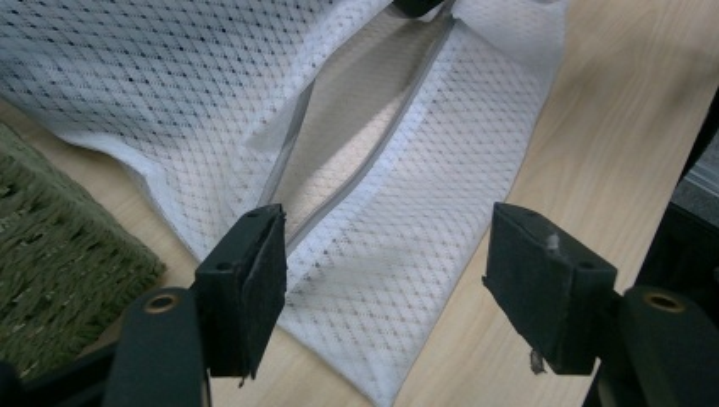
In this image, the depth of the grey zipper at (373, 160) is roughly 20.7 cm.
Point (426, 85) has a depth from the camera of 23.3 cm.
Measured from the camera, point (73, 209) is 11.4 cm away.
